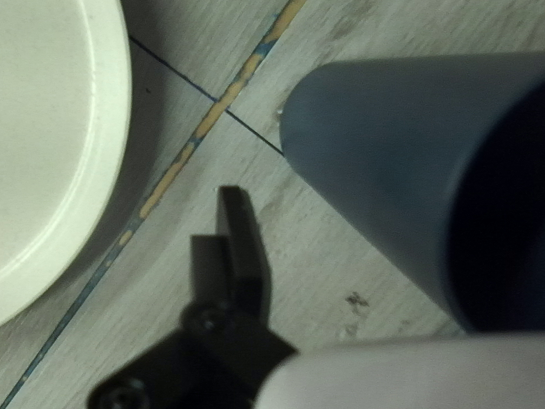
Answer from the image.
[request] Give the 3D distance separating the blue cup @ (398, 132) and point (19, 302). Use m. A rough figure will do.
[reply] 0.19 m.
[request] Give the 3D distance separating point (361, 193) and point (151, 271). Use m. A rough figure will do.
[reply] 0.13 m.
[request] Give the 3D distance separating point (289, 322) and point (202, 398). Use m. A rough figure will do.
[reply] 0.23 m.
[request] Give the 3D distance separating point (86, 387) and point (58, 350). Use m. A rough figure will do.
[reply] 0.03 m.
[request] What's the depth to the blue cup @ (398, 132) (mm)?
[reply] 181 mm.
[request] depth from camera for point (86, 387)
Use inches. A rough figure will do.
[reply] 12 in.
